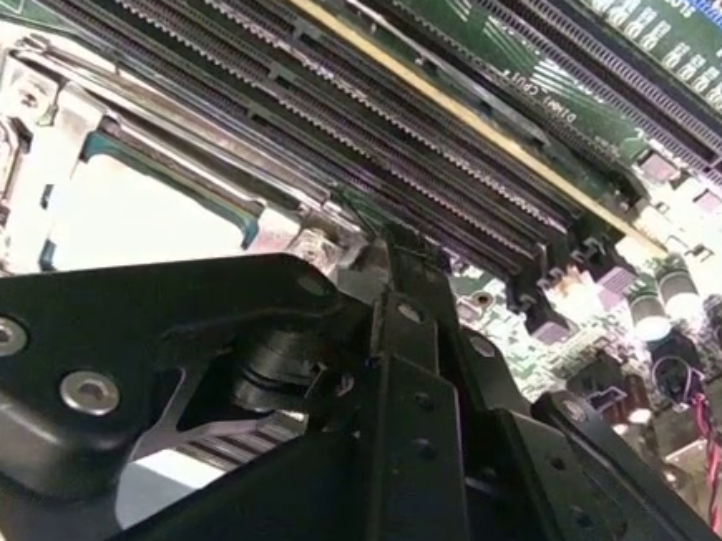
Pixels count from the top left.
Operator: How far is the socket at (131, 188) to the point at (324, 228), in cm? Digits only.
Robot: 4.5
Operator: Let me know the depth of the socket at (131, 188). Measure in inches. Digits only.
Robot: 5.9
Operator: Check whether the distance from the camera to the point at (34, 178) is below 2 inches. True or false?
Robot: false
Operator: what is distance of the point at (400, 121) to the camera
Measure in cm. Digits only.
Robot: 13.7
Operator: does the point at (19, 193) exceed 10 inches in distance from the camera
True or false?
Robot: false
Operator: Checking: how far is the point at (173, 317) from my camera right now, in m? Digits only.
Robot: 0.087
